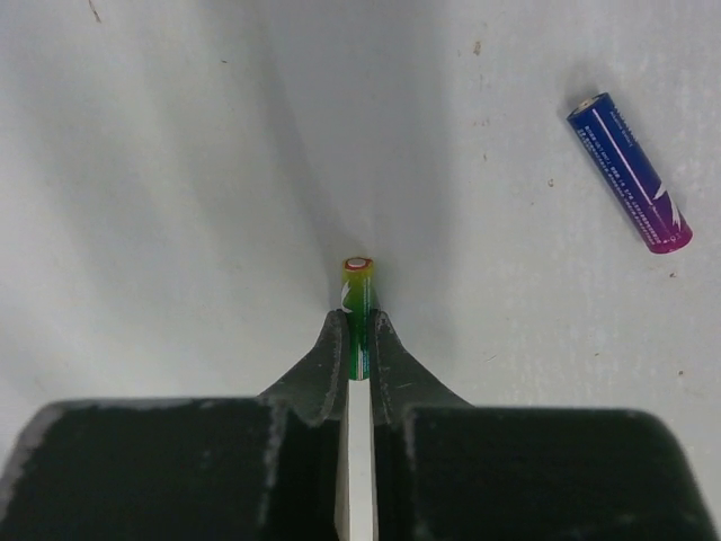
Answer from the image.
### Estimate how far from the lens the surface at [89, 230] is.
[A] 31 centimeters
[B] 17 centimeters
B

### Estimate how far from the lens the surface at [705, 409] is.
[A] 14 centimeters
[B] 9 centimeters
A

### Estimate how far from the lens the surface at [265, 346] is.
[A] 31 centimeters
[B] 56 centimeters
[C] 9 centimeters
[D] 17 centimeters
D

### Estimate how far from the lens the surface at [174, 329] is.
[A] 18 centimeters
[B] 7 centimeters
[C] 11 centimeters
A

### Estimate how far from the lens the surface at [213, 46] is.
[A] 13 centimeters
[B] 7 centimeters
A

